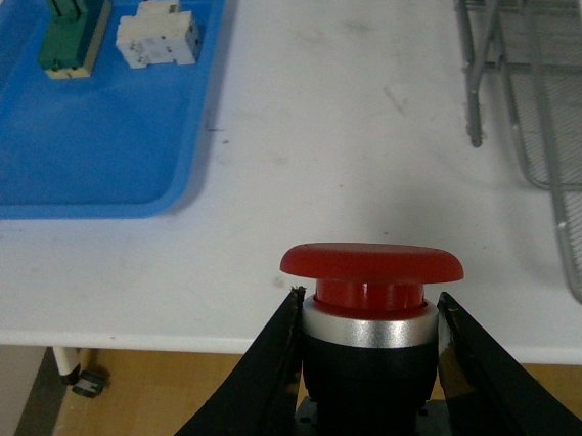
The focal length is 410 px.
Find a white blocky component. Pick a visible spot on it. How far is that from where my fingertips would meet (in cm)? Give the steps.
Where the fingertips would meet: pixel (362, 291), depth ~ 10.2 cm
White blocky component: pixel (158, 35), depth ~ 43.9 cm
Forward = object depth - fingertip depth = 43.9 - 10.2 = 33.7 cm
Right of the fingertips ~ -19.2 cm
Down from the fingertips ~ -20.6 cm
Total distance = sqrt(forward**2 + right**2 + down**2) = sqrt(33.7**2 + (-19.2)**2 + (-20.6)**2) = 43.9 cm
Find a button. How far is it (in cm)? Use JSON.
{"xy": [371, 287], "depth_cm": 8.2}
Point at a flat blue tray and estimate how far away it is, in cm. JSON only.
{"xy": [113, 149], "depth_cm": 42.2}
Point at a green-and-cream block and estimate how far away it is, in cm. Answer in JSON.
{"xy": [71, 29], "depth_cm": 46.5}
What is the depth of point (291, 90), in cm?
44.3
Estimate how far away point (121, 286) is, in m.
0.349
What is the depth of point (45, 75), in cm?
47.2
